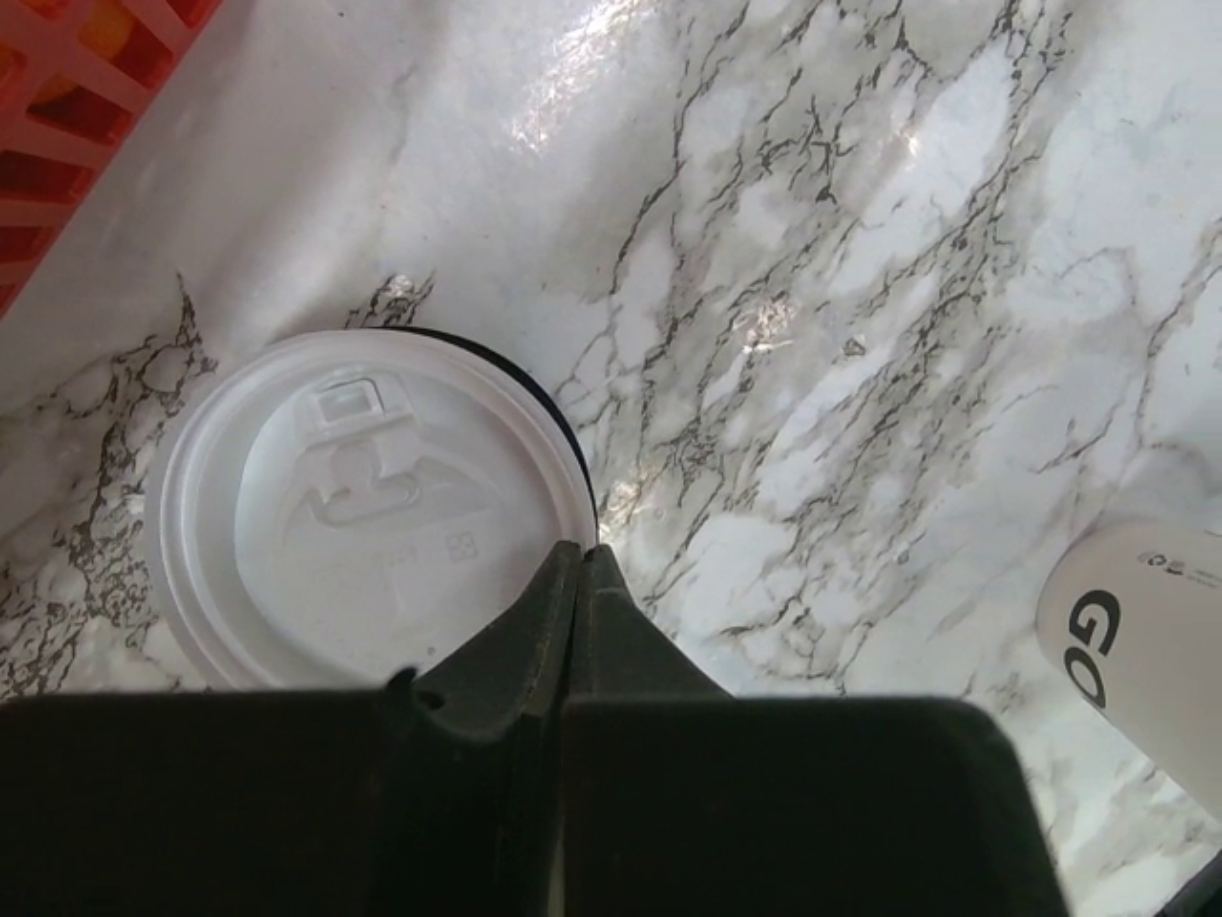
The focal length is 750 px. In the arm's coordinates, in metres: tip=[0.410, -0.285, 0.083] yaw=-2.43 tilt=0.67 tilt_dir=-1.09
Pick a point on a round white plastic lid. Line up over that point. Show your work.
Round white plastic lid: pixel (354, 507)
Spot straight below the gripper: (572, 532)
Gap right in the image: about -0.049 m
Gap up in the image: about 0.005 m
Image right, in the arm's axes = (cos(yaw), sin(yaw)) = (cos(-2.43), sin(-2.43)) = (-0.757, -0.653)
Image up, in the arm's axes = (-sin(yaw), cos(yaw)) = (0.653, -0.757)
Move = gap right * image right + gap up * image up = -0.049 * (-0.757, -0.653) + 0.005 * (0.653, -0.757) = (0.040, 0.028) m
Goal = tip + move = (0.410, -0.285) + (0.040, 0.028) = (0.450, -0.257) m
Length of the move = sqrt(0.040^2 + 0.028^2) = 0.049 m
Lined up to begin with (within 0.02 m)? 0.049 >= 0.02, so no
